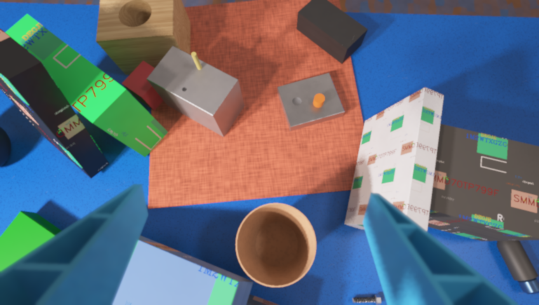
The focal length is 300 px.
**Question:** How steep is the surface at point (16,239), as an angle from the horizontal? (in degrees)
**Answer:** About 0°.

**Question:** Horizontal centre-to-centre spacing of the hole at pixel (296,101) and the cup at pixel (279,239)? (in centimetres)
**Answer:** About 16cm.

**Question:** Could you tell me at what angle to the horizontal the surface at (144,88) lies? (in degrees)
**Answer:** About 1°.

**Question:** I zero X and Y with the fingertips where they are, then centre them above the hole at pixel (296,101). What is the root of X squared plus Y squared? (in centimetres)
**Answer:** About 15cm.

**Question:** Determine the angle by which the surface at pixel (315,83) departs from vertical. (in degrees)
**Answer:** About 90°.

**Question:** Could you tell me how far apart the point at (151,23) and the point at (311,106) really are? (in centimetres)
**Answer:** About 20cm.

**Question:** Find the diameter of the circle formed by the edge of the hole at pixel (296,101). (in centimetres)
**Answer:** About 1cm.

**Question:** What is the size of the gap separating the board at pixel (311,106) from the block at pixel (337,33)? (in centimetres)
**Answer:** About 3cm.

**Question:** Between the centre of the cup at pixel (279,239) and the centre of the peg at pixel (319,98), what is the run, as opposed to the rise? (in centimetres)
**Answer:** About 16cm.

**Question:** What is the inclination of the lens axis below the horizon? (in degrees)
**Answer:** About 73°.

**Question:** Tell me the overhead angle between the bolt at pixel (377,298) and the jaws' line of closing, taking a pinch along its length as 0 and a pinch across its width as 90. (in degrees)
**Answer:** About 3°.

